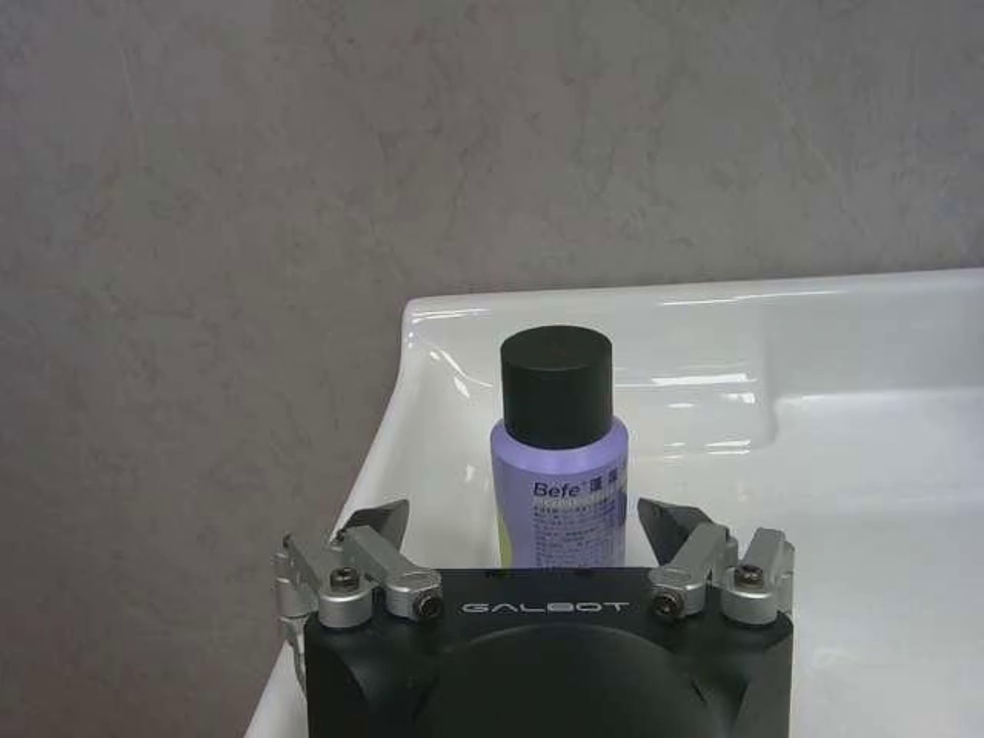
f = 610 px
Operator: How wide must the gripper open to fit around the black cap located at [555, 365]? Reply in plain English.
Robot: A grasp on the black cap located at [555, 365] requires a jaw opening of about 3.1 cm.
